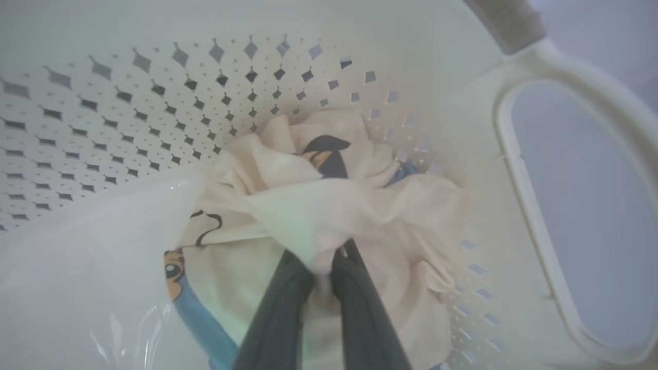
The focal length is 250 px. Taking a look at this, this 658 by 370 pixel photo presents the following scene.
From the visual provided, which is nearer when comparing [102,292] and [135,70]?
[135,70]

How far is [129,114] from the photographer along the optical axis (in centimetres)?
10.4

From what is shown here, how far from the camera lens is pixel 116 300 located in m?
0.156

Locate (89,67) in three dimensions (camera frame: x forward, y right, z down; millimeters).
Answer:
(78, -78, -43)

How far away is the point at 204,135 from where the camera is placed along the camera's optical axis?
0.455 ft

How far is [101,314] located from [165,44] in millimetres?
169

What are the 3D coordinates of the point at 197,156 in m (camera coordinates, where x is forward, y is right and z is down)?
(0.155, -0.081, -0.026)

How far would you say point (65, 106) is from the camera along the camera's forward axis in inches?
3.35

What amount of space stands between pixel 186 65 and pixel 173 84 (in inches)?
0.42

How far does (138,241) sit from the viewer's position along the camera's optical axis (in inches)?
6.36

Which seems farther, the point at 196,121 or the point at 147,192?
the point at 147,192

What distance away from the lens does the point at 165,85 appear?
99mm

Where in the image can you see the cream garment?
(370, 205)

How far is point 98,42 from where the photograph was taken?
0.240 feet

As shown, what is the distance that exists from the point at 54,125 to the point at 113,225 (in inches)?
3.47

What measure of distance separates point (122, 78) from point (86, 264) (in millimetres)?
133

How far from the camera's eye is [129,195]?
0.153m

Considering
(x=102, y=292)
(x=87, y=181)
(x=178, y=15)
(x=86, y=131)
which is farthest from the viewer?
(x=102, y=292)
